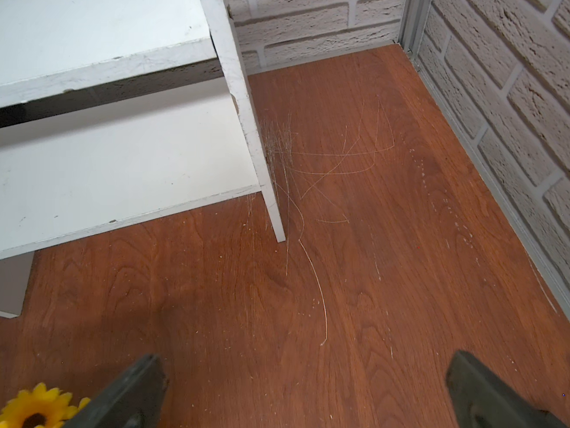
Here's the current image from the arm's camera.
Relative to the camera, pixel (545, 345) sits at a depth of 0.279 metres.
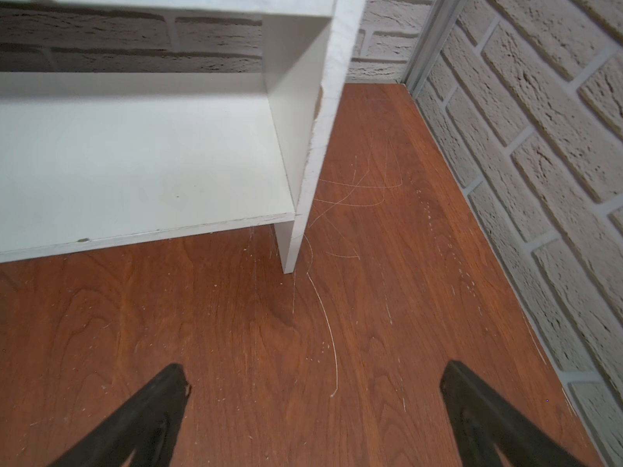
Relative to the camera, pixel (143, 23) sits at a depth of 0.379 metres.
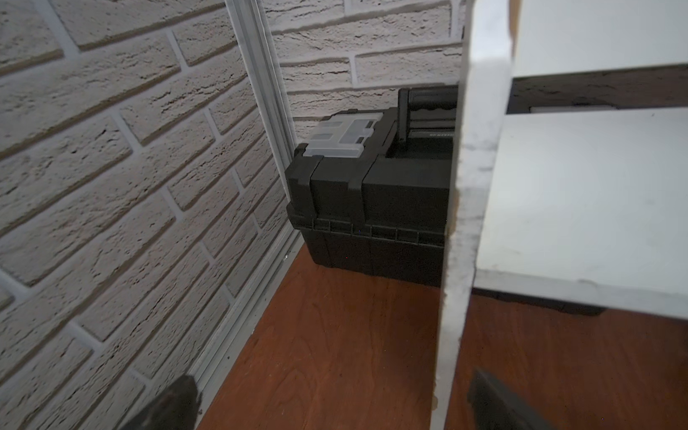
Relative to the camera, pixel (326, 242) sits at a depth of 0.428 metres.
